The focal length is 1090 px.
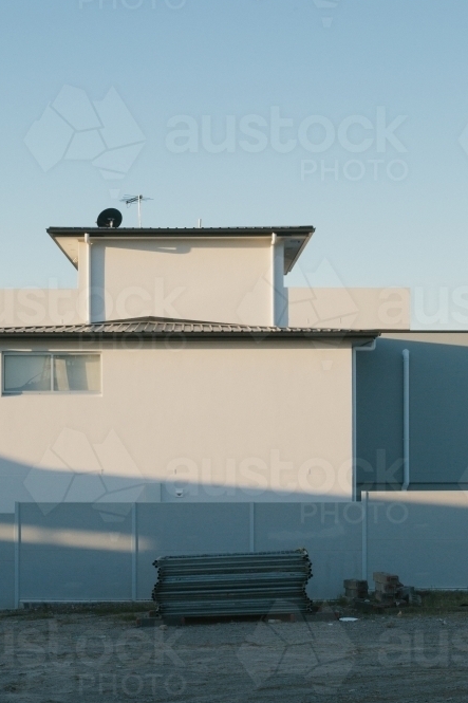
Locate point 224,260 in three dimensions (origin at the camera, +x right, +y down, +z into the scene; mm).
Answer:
(-255, -2399, 28787)

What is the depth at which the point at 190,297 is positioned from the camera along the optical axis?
2861 cm

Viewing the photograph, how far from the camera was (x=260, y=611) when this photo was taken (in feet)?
56.5

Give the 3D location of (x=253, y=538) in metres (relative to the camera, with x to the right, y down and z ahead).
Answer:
(0.34, 3.33, 19.24)

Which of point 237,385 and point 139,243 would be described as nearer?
point 237,385

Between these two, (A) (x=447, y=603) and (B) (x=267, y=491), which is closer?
(A) (x=447, y=603)

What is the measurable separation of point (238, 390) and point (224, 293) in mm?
6172

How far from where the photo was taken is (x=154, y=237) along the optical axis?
28.4 metres

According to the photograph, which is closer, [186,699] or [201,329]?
[186,699]

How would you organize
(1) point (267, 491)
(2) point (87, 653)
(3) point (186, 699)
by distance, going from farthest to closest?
(1) point (267, 491)
(2) point (87, 653)
(3) point (186, 699)

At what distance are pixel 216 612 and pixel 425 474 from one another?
14.1 metres

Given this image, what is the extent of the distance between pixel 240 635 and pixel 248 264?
14.4 metres

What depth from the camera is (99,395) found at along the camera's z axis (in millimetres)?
22832

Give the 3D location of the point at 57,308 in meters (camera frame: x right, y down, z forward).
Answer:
(-5.48, -1.34, 33.57)

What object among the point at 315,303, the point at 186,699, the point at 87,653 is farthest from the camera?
the point at 315,303

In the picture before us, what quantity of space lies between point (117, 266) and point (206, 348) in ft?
21.9

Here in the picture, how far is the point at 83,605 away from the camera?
18.8m

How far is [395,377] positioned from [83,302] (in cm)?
868

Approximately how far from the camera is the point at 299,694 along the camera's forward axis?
1176cm

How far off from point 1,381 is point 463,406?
13.5 meters

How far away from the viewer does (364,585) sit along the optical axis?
18.5 metres

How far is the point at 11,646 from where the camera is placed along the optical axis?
15.0 m

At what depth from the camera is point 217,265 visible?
1133 inches
